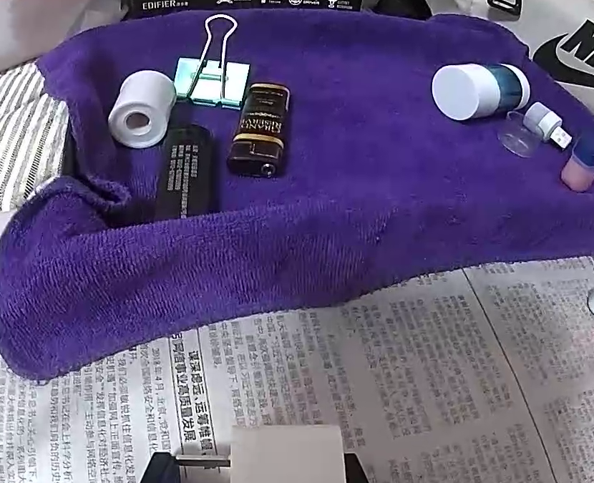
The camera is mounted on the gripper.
What's the distance to the purple towel at column 368, row 213 from the camera position? Use cm. Use a full sentence. The camera depth at the purple towel at column 368, row 213 is 14.1 centimeters.
Work out which of the white charger plug at column 288, row 481 and the newspaper at column 403, row 371 is closer to the camera. Use a full sentence. Of the white charger plug at column 288, row 481 and the newspaper at column 403, row 371, the shallower in depth is the white charger plug.
Measure the straight-line distance from the newspaper at column 403, row 371 to the white charger plug at column 288, row 481. Use cm. Use a full sentence. Between the newspaper at column 403, row 371 and the white charger plug at column 288, row 481, the distance is 6.7 centimeters.
Taking 40 centimeters as the threshold, is the surface at column 487, row 172 beyond it from the camera? Answer yes or no. no
